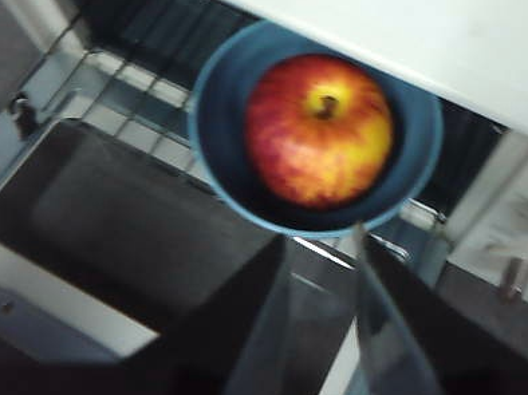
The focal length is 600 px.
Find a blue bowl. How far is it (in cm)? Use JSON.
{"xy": [229, 76], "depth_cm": 30.6}
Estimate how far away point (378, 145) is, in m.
0.275
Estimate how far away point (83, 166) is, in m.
0.411
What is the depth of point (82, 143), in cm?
41.6
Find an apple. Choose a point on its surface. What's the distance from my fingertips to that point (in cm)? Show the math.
Where the fingertips would meet: at (327, 248), depth ~ 13.4 cm
Apple: at (319, 117), depth ~ 27.6 cm
Ahead = object depth - fingertip depth = 27.6 - 13.4 = 14.2 cm
Right of the fingertips ~ -0.4 cm
Down from the fingertips ~ -3.3 cm
Straight-line distance = sqrt(ahead**2 + right**2 + down**2) = sqrt(14.2**2 + (-0.4)**2 + (-3.3)**2) = 14.6 cm
